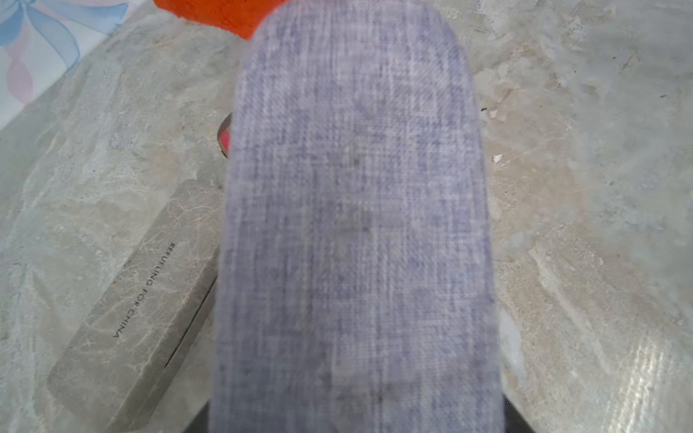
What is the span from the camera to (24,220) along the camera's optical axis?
0.36 m

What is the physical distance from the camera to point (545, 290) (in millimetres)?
226

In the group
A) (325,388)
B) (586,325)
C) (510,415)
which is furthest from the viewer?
(586,325)

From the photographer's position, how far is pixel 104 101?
41.9 cm

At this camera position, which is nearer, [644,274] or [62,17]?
[644,274]

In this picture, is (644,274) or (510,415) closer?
(510,415)

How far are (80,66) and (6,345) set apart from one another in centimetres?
33.3

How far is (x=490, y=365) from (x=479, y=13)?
0.37 meters

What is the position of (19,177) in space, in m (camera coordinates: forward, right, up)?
(0.394, -0.357, 0.041)

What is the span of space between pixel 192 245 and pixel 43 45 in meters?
0.42

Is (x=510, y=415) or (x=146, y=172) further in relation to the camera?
(x=146, y=172)

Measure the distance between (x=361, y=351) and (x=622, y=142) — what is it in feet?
0.95

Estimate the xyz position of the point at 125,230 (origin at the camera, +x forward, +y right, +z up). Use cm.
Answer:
(32.8, -20.1, -1.1)

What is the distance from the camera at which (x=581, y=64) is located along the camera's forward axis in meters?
0.29

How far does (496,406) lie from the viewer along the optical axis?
0.236 feet

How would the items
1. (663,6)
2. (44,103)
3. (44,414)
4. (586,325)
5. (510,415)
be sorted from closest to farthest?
(510,415), (586,325), (44,414), (663,6), (44,103)

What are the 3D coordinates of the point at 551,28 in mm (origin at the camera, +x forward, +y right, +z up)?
(312, 195, 168)

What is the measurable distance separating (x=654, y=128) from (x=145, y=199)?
1.431 feet

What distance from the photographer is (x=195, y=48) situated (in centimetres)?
42.3

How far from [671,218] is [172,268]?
0.34 metres

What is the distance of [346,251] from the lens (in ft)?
0.22

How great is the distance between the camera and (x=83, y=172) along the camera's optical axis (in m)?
0.37

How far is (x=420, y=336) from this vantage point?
0.07 m
